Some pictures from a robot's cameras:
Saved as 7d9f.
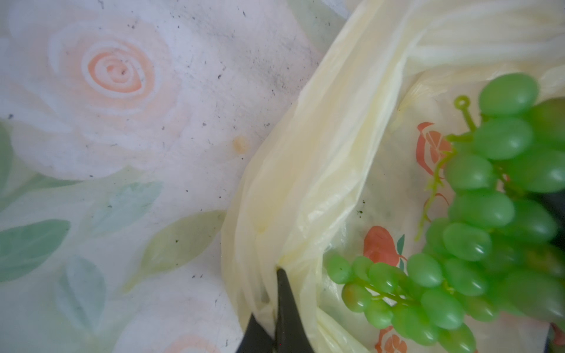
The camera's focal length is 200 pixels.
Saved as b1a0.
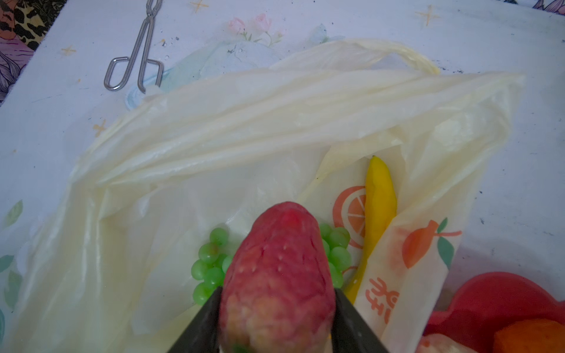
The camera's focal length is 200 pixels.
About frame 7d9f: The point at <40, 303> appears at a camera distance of 4 inches.
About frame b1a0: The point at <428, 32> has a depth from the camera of 11 inches.
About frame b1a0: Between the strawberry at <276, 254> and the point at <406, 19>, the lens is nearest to the strawberry at <276, 254>.
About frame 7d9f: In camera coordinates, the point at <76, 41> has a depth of 4 inches.
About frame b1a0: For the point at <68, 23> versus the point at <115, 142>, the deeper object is the point at <68, 23>.
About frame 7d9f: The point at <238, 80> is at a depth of 6 inches.
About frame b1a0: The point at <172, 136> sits 4 inches from the camera.
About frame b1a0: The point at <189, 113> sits 4 inches from the camera.
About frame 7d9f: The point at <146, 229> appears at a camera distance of 5 inches.
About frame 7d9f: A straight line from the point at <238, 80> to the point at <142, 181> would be 4 inches long.
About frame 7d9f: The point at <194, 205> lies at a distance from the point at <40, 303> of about 3 inches.
